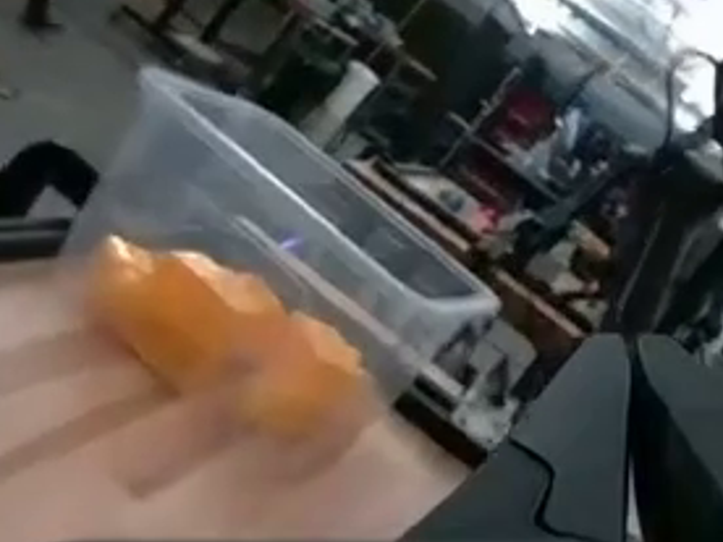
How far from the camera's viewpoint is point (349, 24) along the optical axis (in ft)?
17.358

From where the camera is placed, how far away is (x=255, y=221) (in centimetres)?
53.6

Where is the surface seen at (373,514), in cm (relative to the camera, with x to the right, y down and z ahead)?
(1.0, 16.1, 58.0)

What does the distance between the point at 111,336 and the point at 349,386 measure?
0.155 metres

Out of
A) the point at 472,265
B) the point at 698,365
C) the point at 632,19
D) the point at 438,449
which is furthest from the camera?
the point at 632,19

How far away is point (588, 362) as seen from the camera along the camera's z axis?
0.303ft

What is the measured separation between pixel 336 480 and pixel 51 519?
0.213m

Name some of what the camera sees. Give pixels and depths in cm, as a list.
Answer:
- yellow bin (276, 223): 52.8 cm

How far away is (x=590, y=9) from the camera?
481.3 cm

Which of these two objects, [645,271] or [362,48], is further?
[362,48]

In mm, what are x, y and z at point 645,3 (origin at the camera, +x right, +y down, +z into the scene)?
(1644, -1568, 4692)

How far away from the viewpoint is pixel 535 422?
7.8 centimetres

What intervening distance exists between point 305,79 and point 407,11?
2.469ft

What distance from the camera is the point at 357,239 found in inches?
27.77

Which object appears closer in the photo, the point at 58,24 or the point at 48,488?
the point at 48,488

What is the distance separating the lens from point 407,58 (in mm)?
5172

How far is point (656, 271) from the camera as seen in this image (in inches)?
29.79
